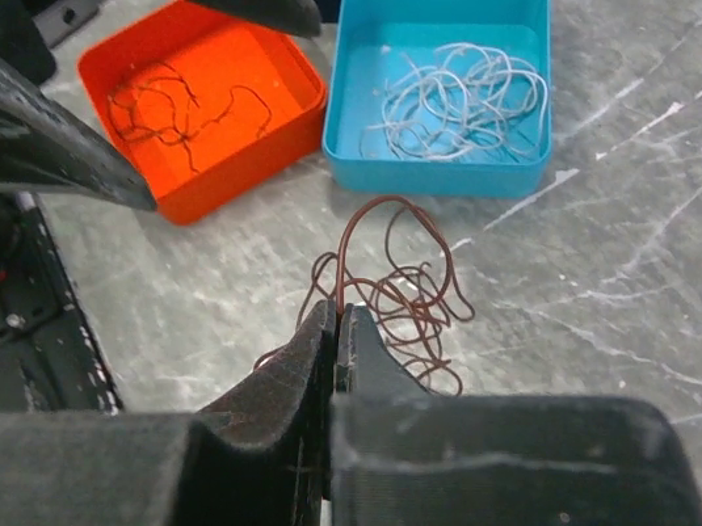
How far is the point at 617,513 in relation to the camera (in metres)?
0.030

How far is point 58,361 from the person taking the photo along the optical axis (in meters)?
0.495

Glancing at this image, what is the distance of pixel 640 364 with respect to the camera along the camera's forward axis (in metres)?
0.432

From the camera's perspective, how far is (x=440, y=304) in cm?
46.8

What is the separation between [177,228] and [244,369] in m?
0.146

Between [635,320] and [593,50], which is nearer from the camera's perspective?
[635,320]

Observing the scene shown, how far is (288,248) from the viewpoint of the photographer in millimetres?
501

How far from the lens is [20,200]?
548 mm

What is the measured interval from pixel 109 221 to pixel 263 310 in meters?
0.177

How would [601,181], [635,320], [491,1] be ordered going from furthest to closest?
[491,1] → [601,181] → [635,320]

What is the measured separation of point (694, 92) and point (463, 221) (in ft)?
0.790

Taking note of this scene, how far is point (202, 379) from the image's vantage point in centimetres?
47.7

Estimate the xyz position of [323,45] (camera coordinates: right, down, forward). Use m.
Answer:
(-0.027, -0.218, 0.561)

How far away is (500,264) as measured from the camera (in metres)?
0.471

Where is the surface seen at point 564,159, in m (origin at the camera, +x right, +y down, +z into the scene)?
(0.188, -0.091, 0.490)

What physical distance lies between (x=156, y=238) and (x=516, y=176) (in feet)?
1.052

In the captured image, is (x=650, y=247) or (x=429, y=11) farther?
(x=429, y=11)

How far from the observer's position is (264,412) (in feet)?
0.256

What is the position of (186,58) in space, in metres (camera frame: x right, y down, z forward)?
(-0.167, -0.209, 0.577)

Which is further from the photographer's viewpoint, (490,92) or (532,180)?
(490,92)

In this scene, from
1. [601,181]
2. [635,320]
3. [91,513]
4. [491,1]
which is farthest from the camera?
[491,1]

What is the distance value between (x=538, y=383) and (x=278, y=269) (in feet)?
0.763

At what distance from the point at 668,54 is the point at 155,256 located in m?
0.505
